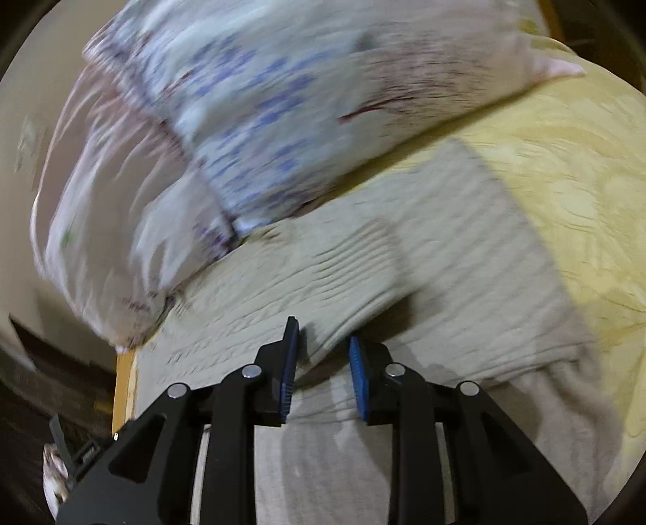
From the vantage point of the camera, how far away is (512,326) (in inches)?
3.18

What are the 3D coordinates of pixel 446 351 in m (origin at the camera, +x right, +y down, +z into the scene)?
(0.058, 0.040, 0.100)

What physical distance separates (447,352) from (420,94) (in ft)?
0.601

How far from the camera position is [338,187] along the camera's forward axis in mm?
226

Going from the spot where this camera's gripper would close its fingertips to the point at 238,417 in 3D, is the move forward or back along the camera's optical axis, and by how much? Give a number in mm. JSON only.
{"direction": "back", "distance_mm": 72}

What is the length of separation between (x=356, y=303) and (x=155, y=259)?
0.267 metres

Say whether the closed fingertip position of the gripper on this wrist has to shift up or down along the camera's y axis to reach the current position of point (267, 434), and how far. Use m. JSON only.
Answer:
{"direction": "down", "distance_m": 0.076}

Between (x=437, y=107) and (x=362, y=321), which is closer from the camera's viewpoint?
(x=362, y=321)

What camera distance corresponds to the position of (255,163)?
0.638 ft

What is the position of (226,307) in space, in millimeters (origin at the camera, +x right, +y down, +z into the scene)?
(-95, 41, 235)

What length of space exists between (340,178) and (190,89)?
163mm

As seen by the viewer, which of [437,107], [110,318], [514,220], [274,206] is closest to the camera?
[514,220]

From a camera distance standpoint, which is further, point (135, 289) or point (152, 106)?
point (135, 289)

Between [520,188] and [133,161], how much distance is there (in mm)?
364

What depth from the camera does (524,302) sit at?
8.1 cm

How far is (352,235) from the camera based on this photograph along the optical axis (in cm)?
17.4

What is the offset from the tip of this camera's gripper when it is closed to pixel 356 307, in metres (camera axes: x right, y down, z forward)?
(0.018, -0.013, 0.005)

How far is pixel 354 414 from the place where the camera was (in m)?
0.112

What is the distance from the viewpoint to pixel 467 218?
0.119 m

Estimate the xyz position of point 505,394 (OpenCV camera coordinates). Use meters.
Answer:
(0.080, 0.056, 0.075)

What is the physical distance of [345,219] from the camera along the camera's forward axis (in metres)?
0.189

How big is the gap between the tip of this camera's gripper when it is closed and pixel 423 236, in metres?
0.079

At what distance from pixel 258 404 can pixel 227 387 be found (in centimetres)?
1.1

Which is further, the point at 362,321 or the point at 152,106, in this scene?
the point at 152,106

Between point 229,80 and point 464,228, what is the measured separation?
20.0 cm

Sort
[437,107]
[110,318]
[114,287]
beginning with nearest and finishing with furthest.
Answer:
1. [437,107]
2. [114,287]
3. [110,318]

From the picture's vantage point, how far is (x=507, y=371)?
0.250 ft
